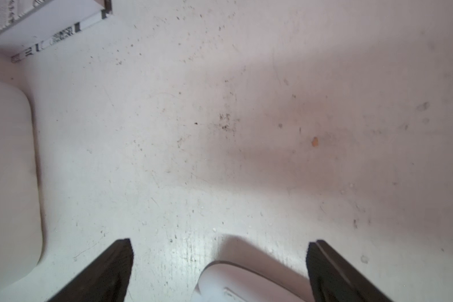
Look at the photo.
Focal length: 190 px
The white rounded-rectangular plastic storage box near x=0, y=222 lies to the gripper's left.
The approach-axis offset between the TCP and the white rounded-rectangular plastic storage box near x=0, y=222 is 7.7 centimeters.
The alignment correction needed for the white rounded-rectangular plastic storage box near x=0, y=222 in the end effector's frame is 22.9 centimeters to the left and 7.0 centimeters down.
